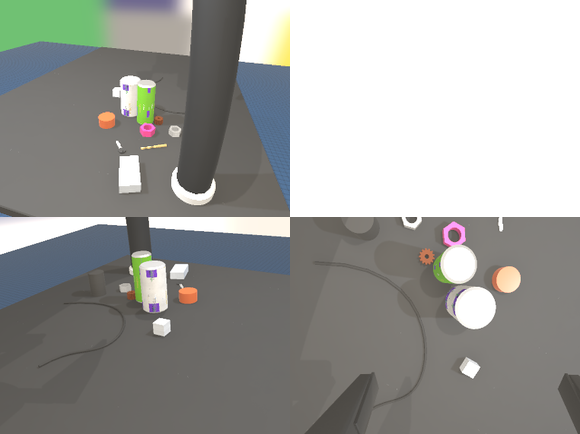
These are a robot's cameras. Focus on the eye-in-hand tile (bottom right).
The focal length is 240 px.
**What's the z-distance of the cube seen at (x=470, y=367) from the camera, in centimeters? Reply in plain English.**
Depth: 48.3 cm.

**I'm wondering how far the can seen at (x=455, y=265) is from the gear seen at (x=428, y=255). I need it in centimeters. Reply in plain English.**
12.2 cm

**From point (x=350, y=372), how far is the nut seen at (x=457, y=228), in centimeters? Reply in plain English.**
34.7 cm or so.

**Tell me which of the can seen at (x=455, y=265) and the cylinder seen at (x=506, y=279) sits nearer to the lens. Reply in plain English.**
The can, by the look of it.

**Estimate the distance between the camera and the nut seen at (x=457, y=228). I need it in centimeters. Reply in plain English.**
Estimated at 44.6 cm.

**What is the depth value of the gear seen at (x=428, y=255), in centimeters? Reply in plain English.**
I'd estimate 44.8 cm.

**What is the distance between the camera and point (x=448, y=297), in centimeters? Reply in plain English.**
It's 44.3 cm away.

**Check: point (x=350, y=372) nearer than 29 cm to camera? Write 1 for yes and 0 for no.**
0

